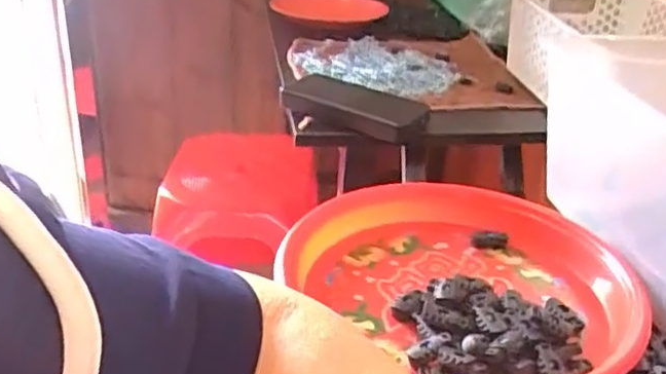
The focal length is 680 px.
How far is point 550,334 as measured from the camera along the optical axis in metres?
0.41

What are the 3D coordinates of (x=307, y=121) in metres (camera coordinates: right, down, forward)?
(-0.027, -0.070, 0.725)

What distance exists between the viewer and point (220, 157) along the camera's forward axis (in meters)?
1.53

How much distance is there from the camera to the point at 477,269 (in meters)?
0.51

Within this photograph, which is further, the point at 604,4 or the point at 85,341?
the point at 604,4

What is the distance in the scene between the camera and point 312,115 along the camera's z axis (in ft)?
2.45

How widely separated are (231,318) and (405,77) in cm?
66.7

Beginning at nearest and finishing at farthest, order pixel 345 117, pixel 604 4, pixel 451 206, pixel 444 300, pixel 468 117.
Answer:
pixel 444 300 < pixel 451 206 < pixel 345 117 < pixel 468 117 < pixel 604 4

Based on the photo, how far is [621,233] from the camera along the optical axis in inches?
23.49

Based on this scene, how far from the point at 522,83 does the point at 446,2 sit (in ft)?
1.86

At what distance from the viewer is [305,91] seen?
2.447 feet

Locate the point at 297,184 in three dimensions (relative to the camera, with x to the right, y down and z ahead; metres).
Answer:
(-0.076, -0.006, 1.479)

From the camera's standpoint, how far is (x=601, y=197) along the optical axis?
0.61 m

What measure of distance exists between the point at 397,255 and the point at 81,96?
3.657ft

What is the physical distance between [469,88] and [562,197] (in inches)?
10.93

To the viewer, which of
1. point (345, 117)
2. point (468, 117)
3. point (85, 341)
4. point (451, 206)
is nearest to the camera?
point (85, 341)

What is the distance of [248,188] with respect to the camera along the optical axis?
1.55m

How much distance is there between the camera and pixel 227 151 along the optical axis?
1.52 meters

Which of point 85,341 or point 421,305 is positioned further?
point 421,305

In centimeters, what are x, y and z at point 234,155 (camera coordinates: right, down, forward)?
(-21.7, -7.0, 152.1)

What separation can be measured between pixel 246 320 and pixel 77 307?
59 millimetres

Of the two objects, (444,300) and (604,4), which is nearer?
(444,300)

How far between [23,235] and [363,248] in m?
0.34
